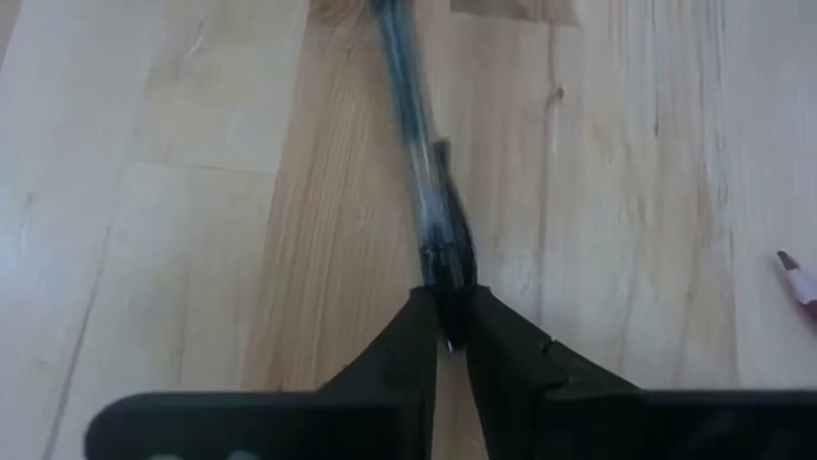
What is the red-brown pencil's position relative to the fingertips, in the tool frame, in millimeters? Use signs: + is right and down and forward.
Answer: (99, -3, 9)
